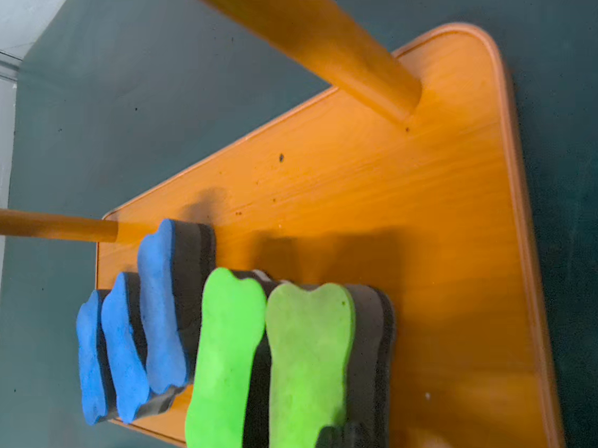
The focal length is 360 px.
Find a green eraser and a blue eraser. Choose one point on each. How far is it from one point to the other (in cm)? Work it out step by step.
Green eraser: at (311, 318), depth ≈ 10.3 cm
Blue eraser: at (95, 373), depth ≈ 19.8 cm
Gap across the image ≈ 13.3 cm
Depth gap = 19.8 − 10.3 = 9.5 cm
Straight-line distance = √(gap across the image² + depth gap²) = √(13.3² + 9.5²) = 16.3 cm
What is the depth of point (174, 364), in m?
0.152
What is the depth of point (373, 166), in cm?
12.8
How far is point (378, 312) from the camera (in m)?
0.105
